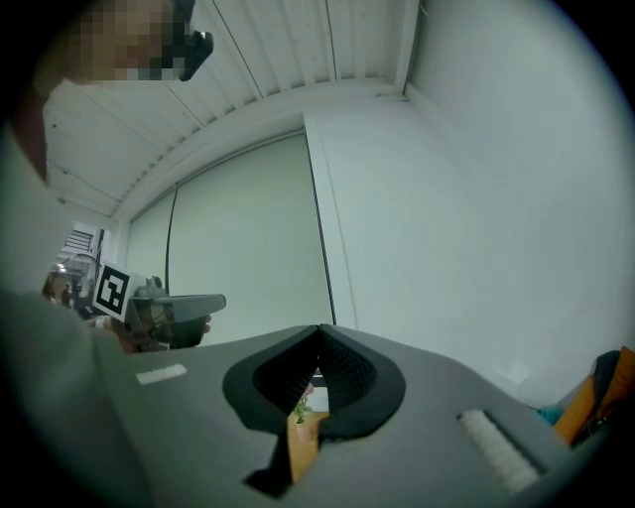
The depth of the spot at pixel (x=214, y=229) is 110.0 cm.
Along the camera's viewing axis, the spot at pixel (x=196, y=289) is 105.4 cm out.
The spot at pixel (x=206, y=339) and the spot at pixel (x=214, y=229) sit about 93.3 cm from each other.
The spot at pixel (x=206, y=339) appears at a camera distance of 97.4 cm.
Comparing how far the spot at pixel (x=188, y=287) and the spot at pixel (x=316, y=256) are from the camera, the farther is the spot at pixel (x=188, y=287).
Taking depth into account, the spot at pixel (x=316, y=256) and the spot at pixel (x=188, y=287) are 121.5 cm apart.
Taking depth into account, the spot at pixel (x=188, y=241) and the spot at pixel (x=206, y=224) are 29.6 cm apart.
From the lens, the spot at pixel (x=188, y=241) is about 115.7 cm away.
